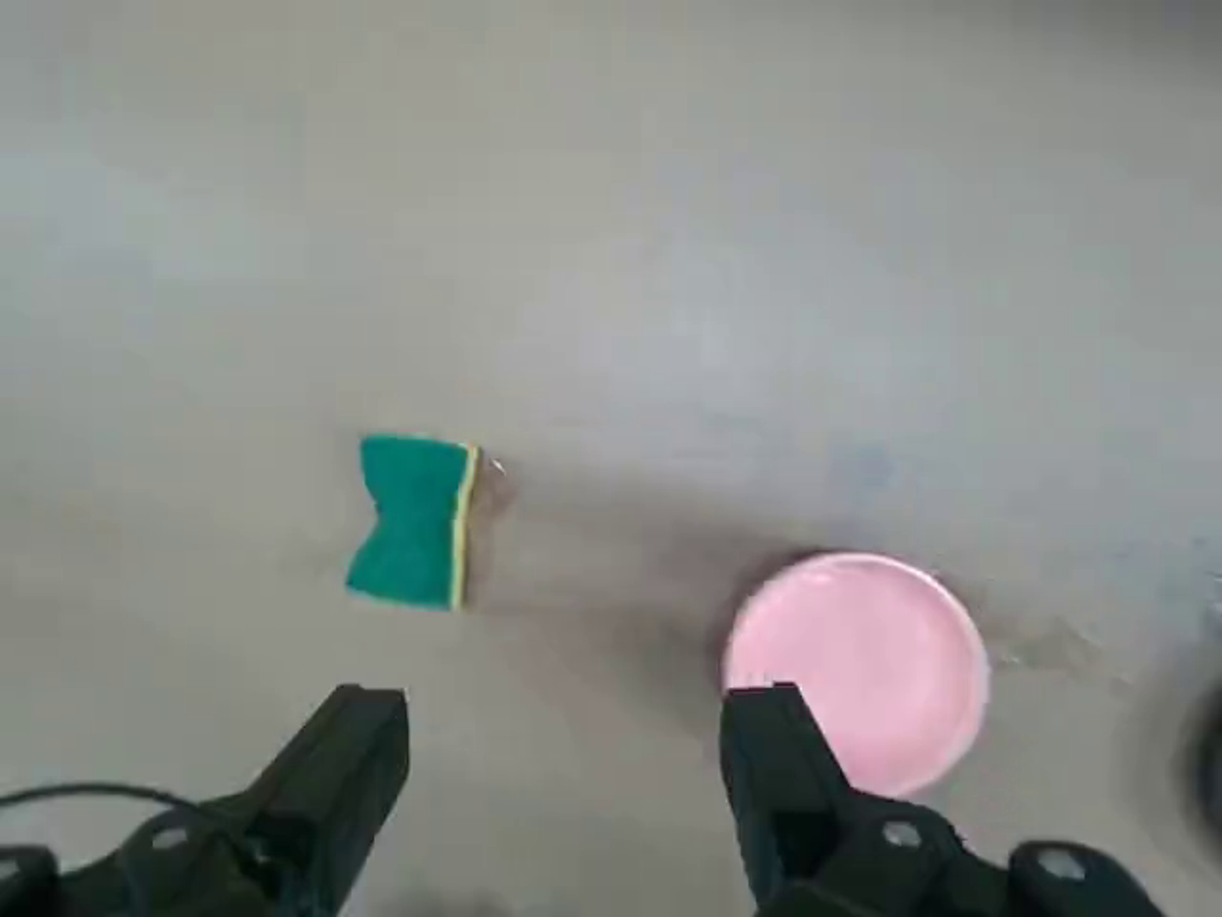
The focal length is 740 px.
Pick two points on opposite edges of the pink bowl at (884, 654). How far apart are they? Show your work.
Actual size ≈ 13.2 cm
Edge pixels: (765, 584), (972, 741)
Size in the image = √((972 − 765)² + (741 − 584)²) = 260 px
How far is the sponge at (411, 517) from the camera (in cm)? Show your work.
Actual size ≈ 10.6 cm
Edge pixels: (403, 602), (420, 438)
Size in the image = √((420 − 403)² + (602 − 438)²) = 165 px
Depth = focal length × actual size / size in the image = 740 × 10.6 / 165 = 47.5 cm
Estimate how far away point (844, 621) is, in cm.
43.7
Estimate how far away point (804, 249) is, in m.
0.437
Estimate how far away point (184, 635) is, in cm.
50.2
